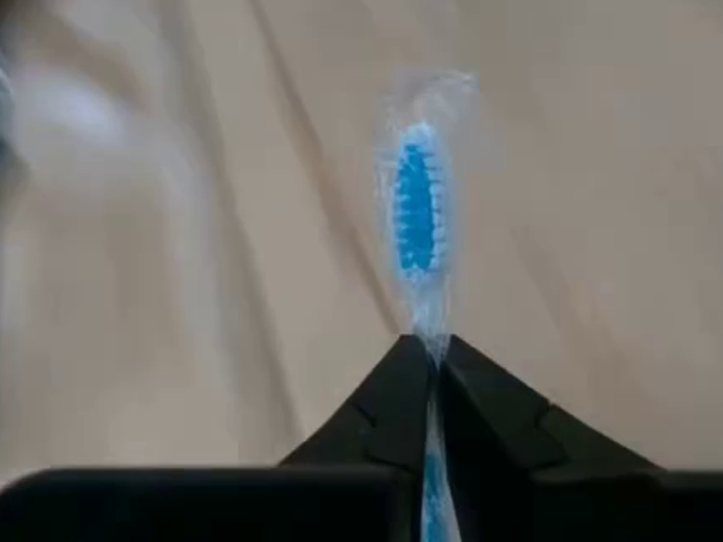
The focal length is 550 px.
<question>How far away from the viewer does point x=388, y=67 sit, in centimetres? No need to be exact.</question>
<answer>22 cm.</answer>
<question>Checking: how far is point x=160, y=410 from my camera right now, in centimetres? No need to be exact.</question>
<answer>22 cm.</answer>
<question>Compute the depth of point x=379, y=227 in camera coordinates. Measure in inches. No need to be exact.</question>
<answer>8 in.</answer>
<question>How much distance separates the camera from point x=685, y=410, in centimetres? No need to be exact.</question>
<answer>13 cm.</answer>
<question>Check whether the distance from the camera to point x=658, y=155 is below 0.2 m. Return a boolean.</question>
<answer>True</answer>
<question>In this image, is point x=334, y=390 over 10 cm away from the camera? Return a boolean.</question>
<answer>True</answer>
